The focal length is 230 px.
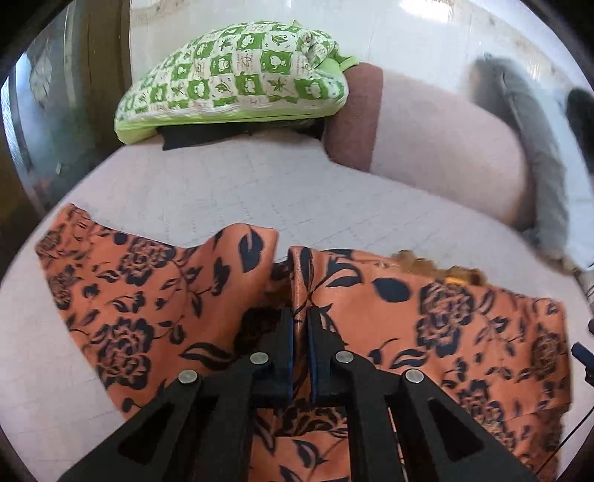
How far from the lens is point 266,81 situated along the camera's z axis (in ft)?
0.841

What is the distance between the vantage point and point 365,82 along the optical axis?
13.75 inches

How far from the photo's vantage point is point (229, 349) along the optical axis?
12.3 centimetres

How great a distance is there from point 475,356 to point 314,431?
0.508ft

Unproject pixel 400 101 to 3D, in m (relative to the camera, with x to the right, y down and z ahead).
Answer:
(0.203, -0.298, 0.333)

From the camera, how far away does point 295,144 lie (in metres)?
0.415

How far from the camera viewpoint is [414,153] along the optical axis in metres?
0.364

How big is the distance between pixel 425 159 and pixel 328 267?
0.357 m

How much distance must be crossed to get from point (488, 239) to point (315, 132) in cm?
41.1

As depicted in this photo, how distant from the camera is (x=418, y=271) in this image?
0.677 feet

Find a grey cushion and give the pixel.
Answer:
(527, 122)

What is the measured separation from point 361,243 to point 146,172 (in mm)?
387

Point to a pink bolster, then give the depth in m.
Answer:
[446, 148], 0.339 m

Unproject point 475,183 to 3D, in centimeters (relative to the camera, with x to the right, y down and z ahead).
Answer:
(37.3, -14.8, 34.9)

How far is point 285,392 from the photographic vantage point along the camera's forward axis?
65 mm

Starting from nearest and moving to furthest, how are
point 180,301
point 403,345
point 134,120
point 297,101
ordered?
1. point 403,345
2. point 180,301
3. point 297,101
4. point 134,120

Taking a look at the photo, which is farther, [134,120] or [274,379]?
[134,120]

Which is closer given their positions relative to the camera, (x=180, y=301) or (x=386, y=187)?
(x=180, y=301)

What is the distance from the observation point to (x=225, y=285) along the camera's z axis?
142 millimetres

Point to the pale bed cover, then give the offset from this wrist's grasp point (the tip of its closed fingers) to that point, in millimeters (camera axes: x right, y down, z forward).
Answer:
(260, 185), offset (-52, -134, 187)
